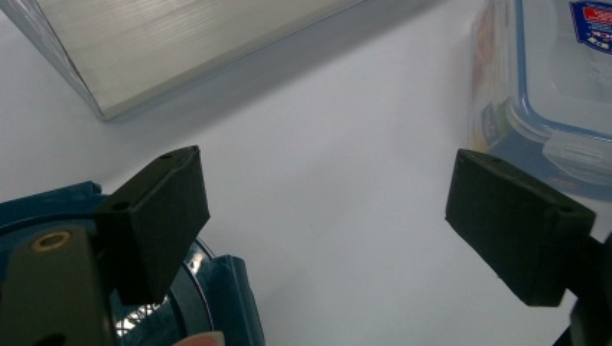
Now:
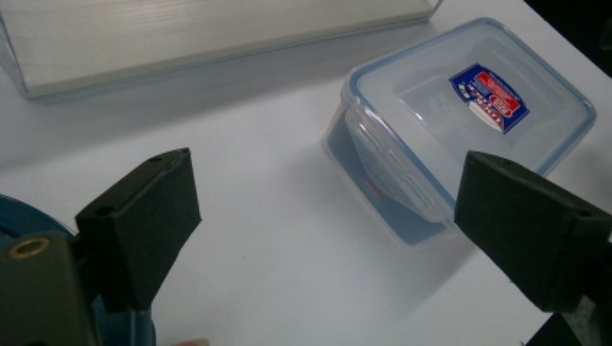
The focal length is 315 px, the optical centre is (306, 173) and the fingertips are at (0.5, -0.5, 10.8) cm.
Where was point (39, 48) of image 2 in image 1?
[103, 75]
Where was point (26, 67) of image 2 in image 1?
[97, 94]
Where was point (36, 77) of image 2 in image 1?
[107, 100]
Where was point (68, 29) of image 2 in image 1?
[120, 54]
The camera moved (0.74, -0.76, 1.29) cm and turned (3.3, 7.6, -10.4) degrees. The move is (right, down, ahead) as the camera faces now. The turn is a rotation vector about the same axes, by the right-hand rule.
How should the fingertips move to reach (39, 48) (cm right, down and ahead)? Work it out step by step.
In image 1: (103, 75)
Lens distortion: small
With the camera's turn undone = (103, 75) rotated by (-3.3, -7.6, 10.4) degrees = (65, 45)
Parallax in x = 65 − 39 = 26 px
Pixels from centre = 65 − 306 = -241 px
Depth = (focal length × move right − pixels from centre × move ahead) ÷ parallax = (315 × 0.74 − (-241) × 1.29) ÷ 26 = (233.1 − (-310.89)) ÷ 26 = 543.99 ÷ 26 = 20.9 cm
Right of the camera ≈ -17.9 cm
Down from the camera ≈ -8.4 cm
From the fingertips = (right, down, depth) − fingertips = (-17.9, -8.4, 20.9) − (0.5, -0.5, 10.8) = (-18.4, -7.9, 10.1) cm
Would closing now pinch that exact spot? no
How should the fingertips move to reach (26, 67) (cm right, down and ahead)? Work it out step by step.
In image 1: (97, 94)
Lens distortion: small
With the camera's turn undone = (97, 94) rotated by (-3.3, -7.6, 10.4) degrees = (54, 63)
Parallax in x = 54 − 26 = 28 px
Pixels from centre = 54 − 306 = -252 px
Depth = (focal length × move right − pixels from centre × move ahead) ÷ parallax = (315 × 0.74 − (-252) × 1.29) ÷ 28 = (233.1 − (-325.08)) ÷ 28 = 558.18 ÷ 28 = 19.9 cm
Right of the camera ≈ -17.9 cm
Down from the camera ≈ -6.8 cm
From the fingertips = (right, down, depth) − fingertips = (-17.9, -6.8, 19.9) − (0.5, -0.5, 10.8) = (-18.4, -6.3, 9.1) cm
Would closing now pinch that exact spot? no
